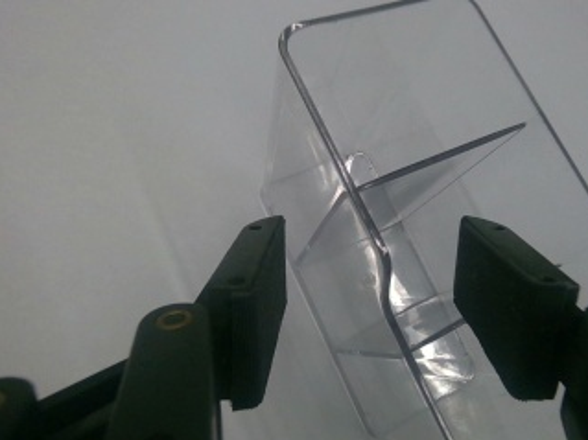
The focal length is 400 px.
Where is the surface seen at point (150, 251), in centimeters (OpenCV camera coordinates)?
(-6.2, 1.4, 17.9)

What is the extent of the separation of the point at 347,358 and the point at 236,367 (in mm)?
114

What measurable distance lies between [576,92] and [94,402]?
303 millimetres

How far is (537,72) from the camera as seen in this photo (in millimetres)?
245

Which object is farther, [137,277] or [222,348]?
[137,277]

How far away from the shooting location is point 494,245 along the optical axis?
3.18 inches

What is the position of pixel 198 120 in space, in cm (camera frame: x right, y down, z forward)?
(-4.6, -4.9, 20.0)

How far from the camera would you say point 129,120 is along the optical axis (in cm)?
19.5

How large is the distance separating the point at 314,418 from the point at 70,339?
0.339 feet

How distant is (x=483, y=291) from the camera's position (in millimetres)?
85

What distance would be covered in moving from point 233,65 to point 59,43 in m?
0.081

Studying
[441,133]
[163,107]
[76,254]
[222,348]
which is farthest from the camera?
[441,133]

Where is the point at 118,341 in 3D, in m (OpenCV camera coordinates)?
(-0.070, 0.049, 0.168)

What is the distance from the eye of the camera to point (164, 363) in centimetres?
5.7

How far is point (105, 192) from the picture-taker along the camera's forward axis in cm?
18.4

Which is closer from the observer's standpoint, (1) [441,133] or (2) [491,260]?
(2) [491,260]

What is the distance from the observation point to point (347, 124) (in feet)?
0.696

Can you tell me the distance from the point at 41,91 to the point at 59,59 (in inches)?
0.72

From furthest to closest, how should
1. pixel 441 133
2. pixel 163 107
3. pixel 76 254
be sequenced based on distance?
pixel 441 133 → pixel 163 107 → pixel 76 254

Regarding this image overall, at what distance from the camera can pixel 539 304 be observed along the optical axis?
67 millimetres

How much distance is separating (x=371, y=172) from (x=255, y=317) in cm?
15.2

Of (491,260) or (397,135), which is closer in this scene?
(491,260)

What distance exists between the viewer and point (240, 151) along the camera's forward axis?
7.84 inches
